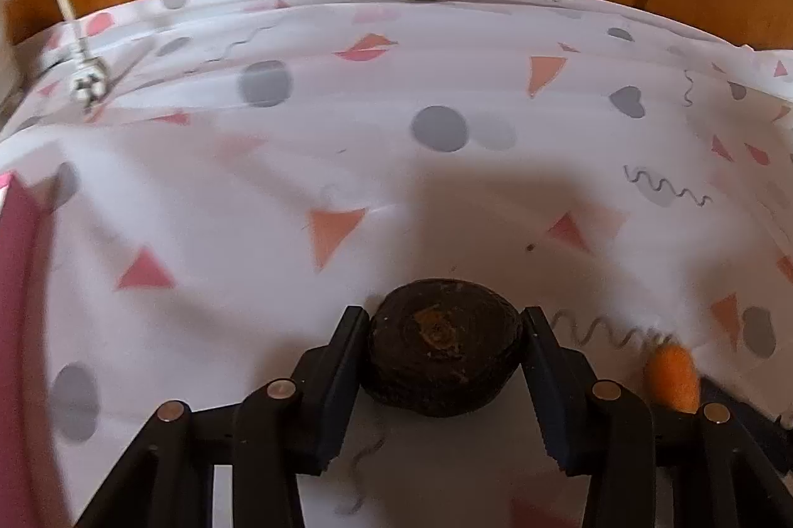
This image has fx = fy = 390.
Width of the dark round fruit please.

4.3 centimeters.

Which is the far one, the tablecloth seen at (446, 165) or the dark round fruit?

The tablecloth.

